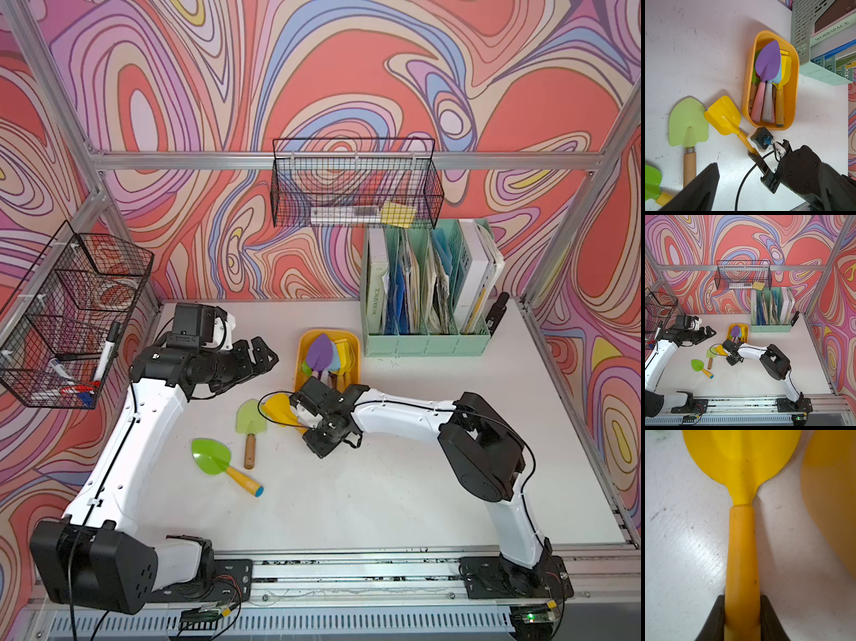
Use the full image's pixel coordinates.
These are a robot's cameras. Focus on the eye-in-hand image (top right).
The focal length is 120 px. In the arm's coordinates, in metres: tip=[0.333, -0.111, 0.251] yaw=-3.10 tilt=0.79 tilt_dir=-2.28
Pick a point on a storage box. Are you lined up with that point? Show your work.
Storage box: pixel (793, 91)
Going straight down, the gripper lands at: (712, 132)
Offset right in the picture ≈ 0.223 m
Offset up in the picture ≈ 0.109 m
Picture right, in the arm's axes = (cos(yaw), sin(yaw)) = (cos(-3.10), sin(-3.10)) = (-0.999, -0.042)
Picture up, in the arm's axes = (-sin(yaw), cos(yaw)) = (0.042, -0.999)
Move = offset right * picture right + offset up * picture up = 0.223 * (-0.999, -0.042) + 0.109 * (0.042, -0.999) = (-0.218, -0.118) m
New position = tip + move = (0.333, -0.111) + (-0.218, -0.118) = (0.115, -0.229) m
Distance to move = sqrt((-0.218)^2 + (-0.118)^2) = 0.248 m
Lined up (within 0.02 m)? 0.248 >= 0.02, so no
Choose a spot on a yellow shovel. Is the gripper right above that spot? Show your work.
Yellow shovel: pixel (724, 117)
Going straight down, the gripper lands at: (712, 132)
Offset right in the picture ≈ 0.023 m
Offset up in the picture ≈ 0.036 m
Picture right, in the arm's axes = (cos(yaw), sin(yaw)) = (cos(-3.10), sin(-3.10)) = (-0.999, -0.042)
Picture up, in the arm's axes = (-sin(yaw), cos(yaw)) = (0.042, -0.999)
Move = offset right * picture right + offset up * picture up = 0.023 * (-0.999, -0.042) + 0.036 * (0.042, -0.999) = (-0.021, -0.037) m
New position = tip + move = (0.333, -0.111) + (-0.021, -0.037) = (0.312, -0.148) m
Distance to move = sqrt((-0.021)^2 + (-0.037)^2) = 0.043 m
Lined up (within 0.02 m)? 0.043 >= 0.02, so no
